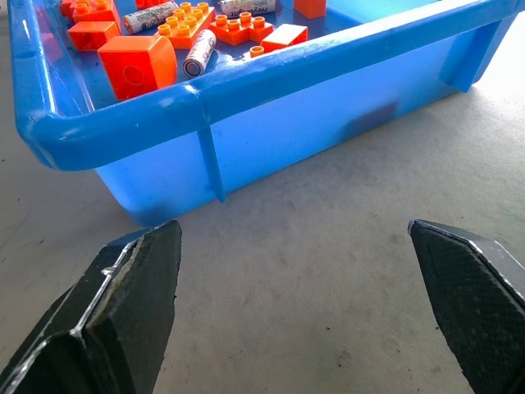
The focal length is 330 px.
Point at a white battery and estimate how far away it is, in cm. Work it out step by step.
Position in the image: (199, 55)
Opposite edges: (191, 49), (209, 59)
Size in the image = √((209 - 191)² + (59 - 49)²) = 21 px
Actual size ≈ 1.3 cm
Depth = focal length · actual size / size in the image = 330 · 1.3 / 21 = 20.4 cm
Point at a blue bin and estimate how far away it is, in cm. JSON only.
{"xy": [267, 100], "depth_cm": 11.8}
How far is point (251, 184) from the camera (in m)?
0.164
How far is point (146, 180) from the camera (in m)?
0.130
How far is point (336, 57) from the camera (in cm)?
12.2
